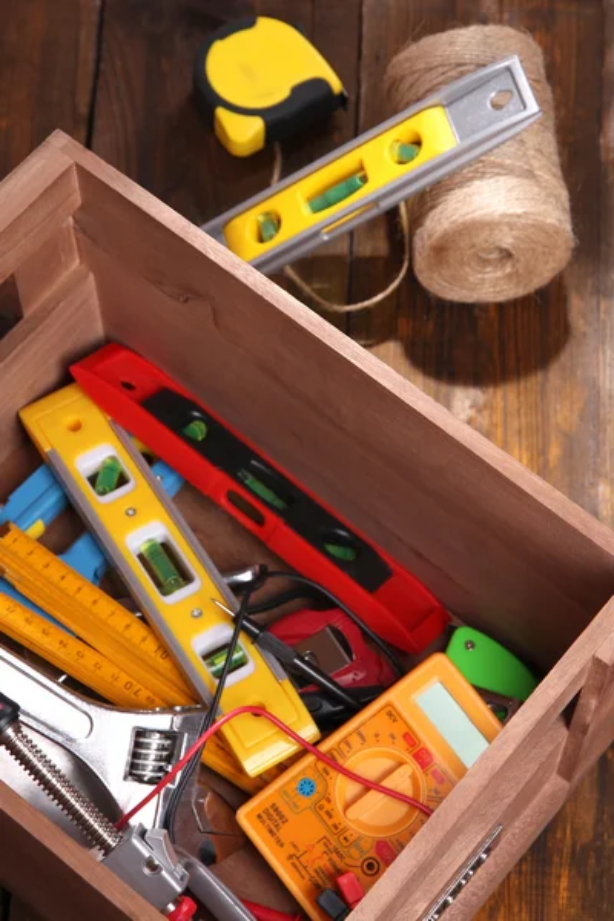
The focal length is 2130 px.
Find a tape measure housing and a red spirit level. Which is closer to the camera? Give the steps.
Tape measure housing: pixel (263, 83), depth ≈ 118.2 cm
Red spirit level: pixel (261, 496), depth ≈ 104.9 cm
Compare the depths: 104.9 < 118.2
Closer: red spirit level
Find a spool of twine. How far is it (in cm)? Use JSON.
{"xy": [490, 192], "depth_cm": 110.8}
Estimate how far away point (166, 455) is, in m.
1.062
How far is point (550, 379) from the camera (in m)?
1.164
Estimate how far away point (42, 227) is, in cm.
100.7
